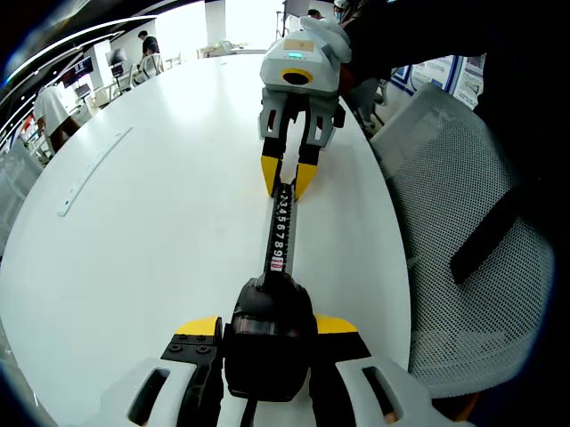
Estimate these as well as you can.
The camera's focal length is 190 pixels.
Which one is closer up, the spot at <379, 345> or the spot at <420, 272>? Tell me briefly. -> Going with the spot at <379, 345>.
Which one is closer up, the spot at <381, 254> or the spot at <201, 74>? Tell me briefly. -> Going with the spot at <381, 254>.
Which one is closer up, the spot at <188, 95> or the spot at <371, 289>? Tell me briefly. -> Going with the spot at <371, 289>.
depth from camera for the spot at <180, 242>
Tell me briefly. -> That's 0.190 metres.
